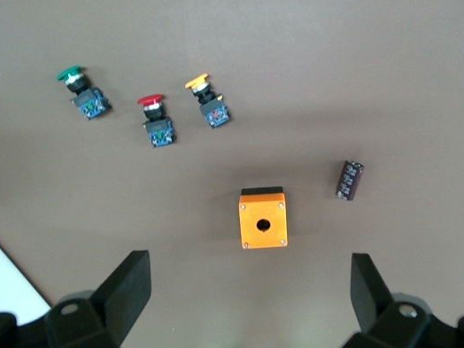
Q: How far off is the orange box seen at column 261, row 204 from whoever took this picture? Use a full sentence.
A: In this image, the depth of the orange box seen at column 261, row 204 is roughly 0.528 m.
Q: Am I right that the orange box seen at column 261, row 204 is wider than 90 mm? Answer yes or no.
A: No
